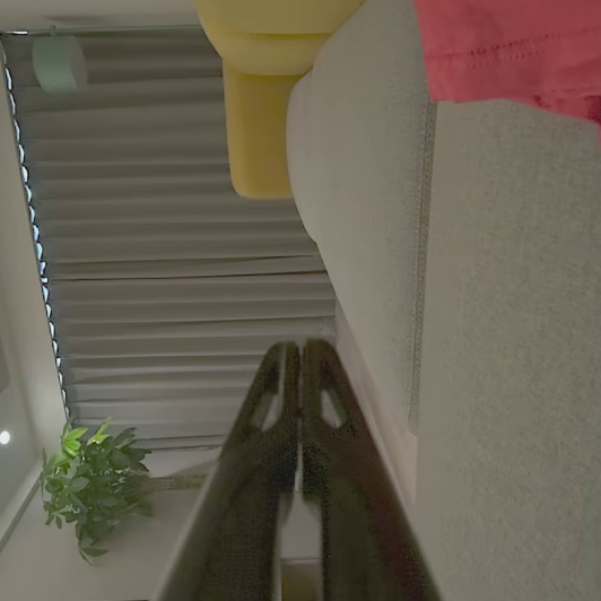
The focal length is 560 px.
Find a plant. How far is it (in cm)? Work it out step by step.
Position in the image: (96, 473)
Endpoints: (43, 499), (144, 484)
Span in pixels = √((144 - 43)² + (499 - 484)²) = 102 px
True span ≈ 60.2 cm
Depth = focal length × true span / span in pixels = 560 × 60.2 / 102 = 330.5 cm
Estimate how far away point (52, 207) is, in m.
3.652
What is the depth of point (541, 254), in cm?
21.6
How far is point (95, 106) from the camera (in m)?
3.446
